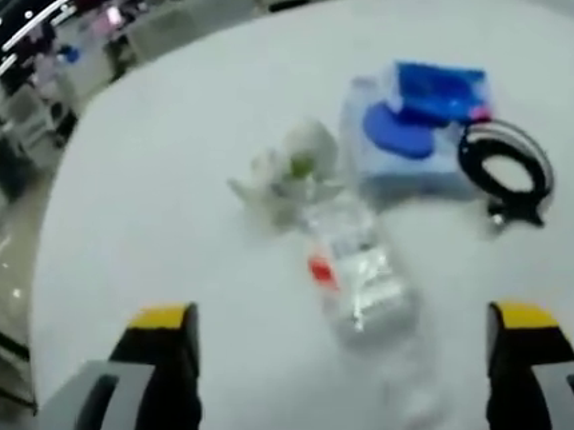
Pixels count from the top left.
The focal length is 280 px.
[request] As seen in the photo, which lies farther from the camera: the point at [566, 154] or the point at [232, 402]? Answer in a sentence.
[reply] Of the point at [566, 154] and the point at [232, 402], the more distant from the viewpoint is the point at [566, 154].
[request] please estimate depth for the point at [322, 425]
A rough figure will do. Answer in a sentence.
[reply] From where the picture was taken, the point at [322, 425] is about 6 inches away.
[request] I wonder if the point at [284, 407] is further away from the camera than the point at [529, 18]. Yes or no?
[reply] No
[request] farther from camera: the point at [295, 249] or the point at [284, 323]? Answer in a sentence.
[reply] Depth comparison of the point at [295, 249] and the point at [284, 323]: the farther is the point at [295, 249].
[request] Measure how far the point at [322, 425] and the point at [295, 249] are from each other. A rough figure will do. Answer in a sentence.
[reply] The point at [295, 249] lies at a distance from the point at [322, 425] of about 5 inches.
